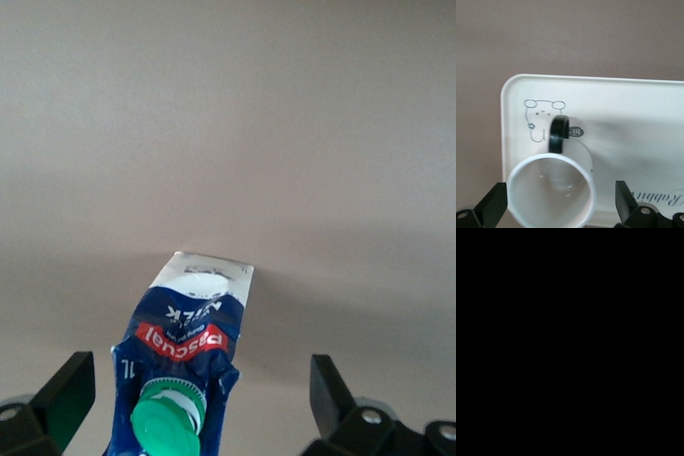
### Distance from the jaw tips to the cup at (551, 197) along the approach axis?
In the pointing direction, the distance still to close between the jaws and the cup at (551, 197) is 9.2 centimetres.

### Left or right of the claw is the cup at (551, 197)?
Horizontally, the cup at (551, 197) is offset from the gripper to the left.

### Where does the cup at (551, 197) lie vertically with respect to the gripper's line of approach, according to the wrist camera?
The up/down move of the end effector in its own frame that lines it up with the cup at (551, 197) is 6.2 centimetres down.

